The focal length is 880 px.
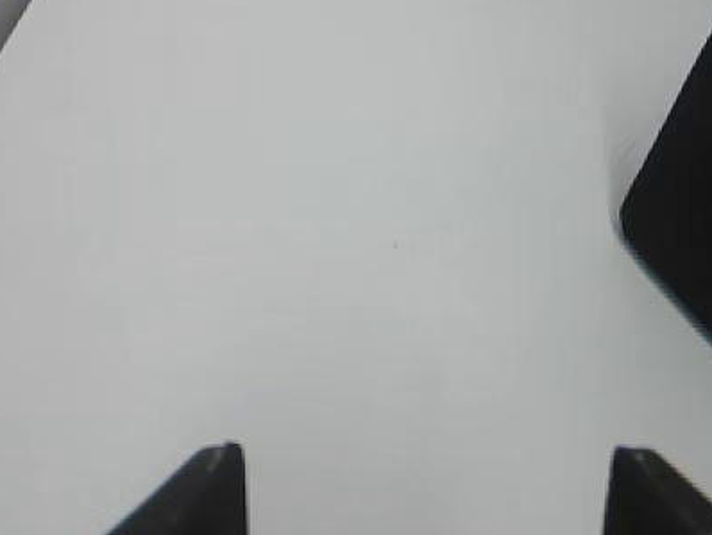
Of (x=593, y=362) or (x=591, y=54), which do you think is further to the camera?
(x=591, y=54)

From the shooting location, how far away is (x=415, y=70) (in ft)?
1.872

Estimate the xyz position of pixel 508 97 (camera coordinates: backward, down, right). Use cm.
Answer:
(-54.9, -10.7, 9.6)

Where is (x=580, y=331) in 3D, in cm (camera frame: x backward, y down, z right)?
(-41.5, 3.1, 10.8)

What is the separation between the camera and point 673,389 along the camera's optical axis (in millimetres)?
390

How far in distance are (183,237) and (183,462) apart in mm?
136

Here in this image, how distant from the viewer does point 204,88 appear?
0.557 m

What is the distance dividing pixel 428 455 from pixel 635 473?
0.882ft

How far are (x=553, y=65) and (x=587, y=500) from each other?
1.047 ft

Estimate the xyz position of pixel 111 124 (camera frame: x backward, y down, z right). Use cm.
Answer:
(-53.1, -8.4, -14.3)

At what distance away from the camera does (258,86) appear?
559 mm

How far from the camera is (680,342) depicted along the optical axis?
409mm

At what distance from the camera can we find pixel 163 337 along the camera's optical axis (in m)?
0.416

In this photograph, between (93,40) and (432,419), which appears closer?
(432,419)

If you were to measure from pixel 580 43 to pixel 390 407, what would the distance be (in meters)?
0.326

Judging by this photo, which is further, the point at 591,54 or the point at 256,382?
the point at 591,54

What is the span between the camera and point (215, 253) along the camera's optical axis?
45.4 centimetres

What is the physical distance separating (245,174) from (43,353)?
150mm

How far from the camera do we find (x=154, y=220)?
0.472m

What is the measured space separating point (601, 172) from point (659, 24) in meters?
0.175

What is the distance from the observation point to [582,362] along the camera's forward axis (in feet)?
1.318
